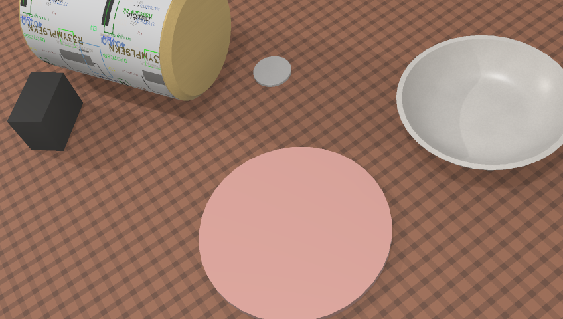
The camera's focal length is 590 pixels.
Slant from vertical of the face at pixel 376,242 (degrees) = 90
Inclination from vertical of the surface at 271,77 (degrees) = 90
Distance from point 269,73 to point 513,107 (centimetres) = 14.7
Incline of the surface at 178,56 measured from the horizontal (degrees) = 90
